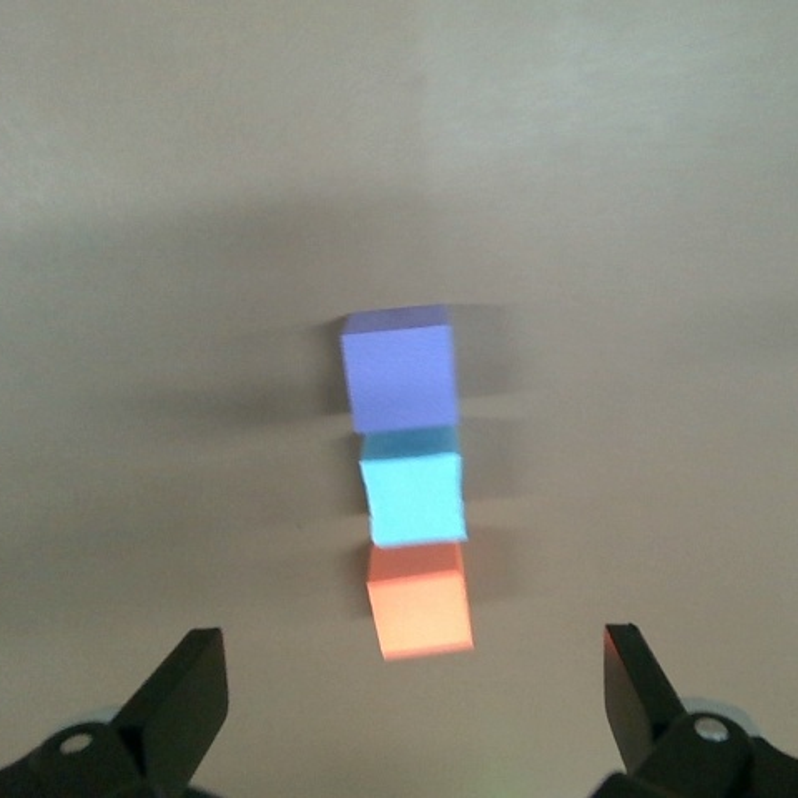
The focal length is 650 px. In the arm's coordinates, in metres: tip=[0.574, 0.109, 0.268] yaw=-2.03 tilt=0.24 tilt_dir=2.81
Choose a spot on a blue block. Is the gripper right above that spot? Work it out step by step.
Blue block: pixel (399, 348)
Where the gripper would land: (422, 374)
Gap right in the image: about -0.012 m
Gap up in the image: about 0.016 m
Image right, in the arm's axes = (cos(yaw), sin(yaw)) = (cos(-2.03), sin(-2.03)) = (-0.443, -0.896)
Image up, in the arm's axes = (-sin(yaw), cos(yaw)) = (0.896, -0.443)
Move = gap right * image right + gap up * image up = -0.012 * (-0.443, -0.896) + 0.016 * (0.896, -0.443) = (0.020, 0.004) m
Target = tip + move = (0.574, 0.109) + (0.020, 0.004) = (0.594, 0.113) m
Distance to move = sqrt(0.020^2 + 0.004^2) = 0.02040 m
Lined up (within 0.02 m)? 0.02040 >= 0.02, so no
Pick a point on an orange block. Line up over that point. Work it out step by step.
Orange block: pixel (418, 597)
Where the gripper would land: (422, 374)
Gap right in the image: about -0.008 m
Gap up in the image: about -0.158 m
Image right, in the arm's axes = (cos(yaw), sin(yaw)) = (cos(-2.03), sin(-2.03)) = (-0.443, -0.896)
Image up, in the arm's axes = (-sin(yaw), cos(yaw)) = (0.896, -0.443)
Move = gap right * image right + gap up * image up = -0.008 * (-0.443, -0.896) + (-0.158) * (0.896, -0.443) = (-0.138, 0.077) m
Target = tip + move = (0.574, 0.109) + (-0.138, 0.077) = (0.436, 0.186) m
Distance to move = sqrt((-0.138)^2 + 0.077^2) = 0.158 m
Lined up already (within 0.02 m)? 0.158 >= 0.02, so no
